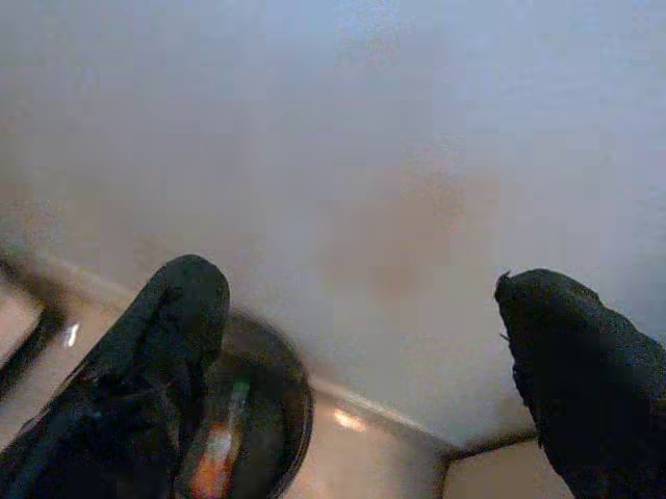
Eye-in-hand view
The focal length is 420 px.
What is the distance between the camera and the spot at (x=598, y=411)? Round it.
About 7 centimetres.
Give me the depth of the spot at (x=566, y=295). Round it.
About 8 centimetres.
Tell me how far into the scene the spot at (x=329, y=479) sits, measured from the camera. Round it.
About 69 centimetres.
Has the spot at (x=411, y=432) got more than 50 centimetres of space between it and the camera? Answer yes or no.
Yes.
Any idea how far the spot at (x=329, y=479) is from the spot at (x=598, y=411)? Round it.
About 72 centimetres.
